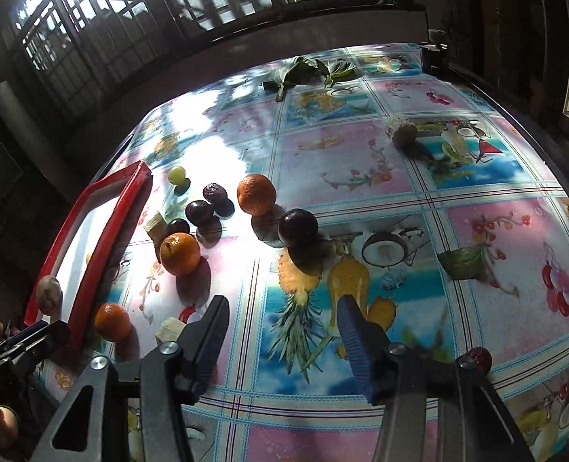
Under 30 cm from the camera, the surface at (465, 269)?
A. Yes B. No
A. Yes
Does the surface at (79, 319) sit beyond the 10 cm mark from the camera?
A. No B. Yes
B. Yes
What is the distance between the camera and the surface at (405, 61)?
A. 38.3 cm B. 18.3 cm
A. 38.3 cm
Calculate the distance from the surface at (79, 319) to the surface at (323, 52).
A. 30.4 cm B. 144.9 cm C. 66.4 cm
C. 66.4 cm
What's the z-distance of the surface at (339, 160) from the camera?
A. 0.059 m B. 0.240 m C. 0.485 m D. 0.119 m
B. 0.240 m
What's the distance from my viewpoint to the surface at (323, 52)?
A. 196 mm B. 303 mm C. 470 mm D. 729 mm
C. 470 mm
